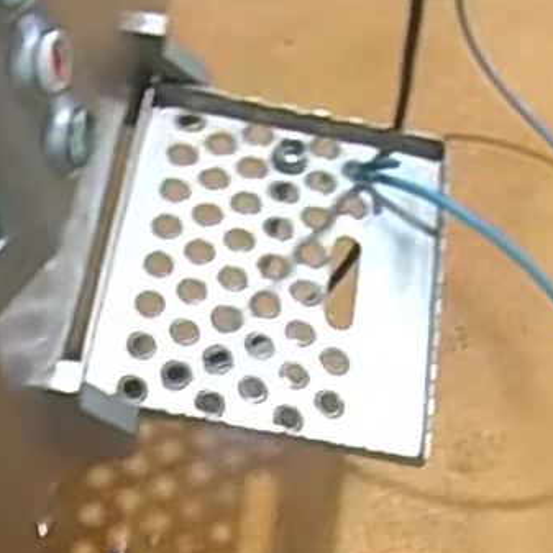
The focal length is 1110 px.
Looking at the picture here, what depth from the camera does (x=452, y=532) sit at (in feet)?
4.98

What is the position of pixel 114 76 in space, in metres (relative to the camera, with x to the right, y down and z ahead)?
(-0.182, -0.224, 1.249)

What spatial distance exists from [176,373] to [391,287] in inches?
10.49

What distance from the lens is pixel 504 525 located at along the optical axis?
60.48 inches

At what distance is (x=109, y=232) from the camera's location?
1198mm

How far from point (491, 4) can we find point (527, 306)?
2.382 ft

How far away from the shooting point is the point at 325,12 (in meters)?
2.08

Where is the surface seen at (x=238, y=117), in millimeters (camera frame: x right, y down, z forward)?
(-44, -185, 1298)

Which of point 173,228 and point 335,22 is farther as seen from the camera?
point 335,22

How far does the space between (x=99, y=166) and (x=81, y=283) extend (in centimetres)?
17.8

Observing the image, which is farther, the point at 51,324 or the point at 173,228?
the point at 173,228

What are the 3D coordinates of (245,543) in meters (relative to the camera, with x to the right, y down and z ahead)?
(-0.042, 0.362, 1.478)

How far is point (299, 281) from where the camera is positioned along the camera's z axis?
121.5 centimetres

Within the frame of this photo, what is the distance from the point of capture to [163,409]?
109.3 centimetres

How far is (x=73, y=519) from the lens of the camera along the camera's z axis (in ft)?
4.83

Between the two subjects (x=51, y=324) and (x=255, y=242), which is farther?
(x=255, y=242)

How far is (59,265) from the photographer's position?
1.04m

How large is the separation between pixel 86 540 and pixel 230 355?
0.46 m

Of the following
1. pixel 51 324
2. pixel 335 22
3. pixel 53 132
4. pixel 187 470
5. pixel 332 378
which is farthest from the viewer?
pixel 335 22

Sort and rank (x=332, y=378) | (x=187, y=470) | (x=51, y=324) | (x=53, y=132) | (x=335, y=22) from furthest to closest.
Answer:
(x=335, y=22), (x=187, y=470), (x=332, y=378), (x=51, y=324), (x=53, y=132)

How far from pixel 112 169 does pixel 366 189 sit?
0.955 feet

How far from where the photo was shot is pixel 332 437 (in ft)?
3.60

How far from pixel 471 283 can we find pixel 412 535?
430mm
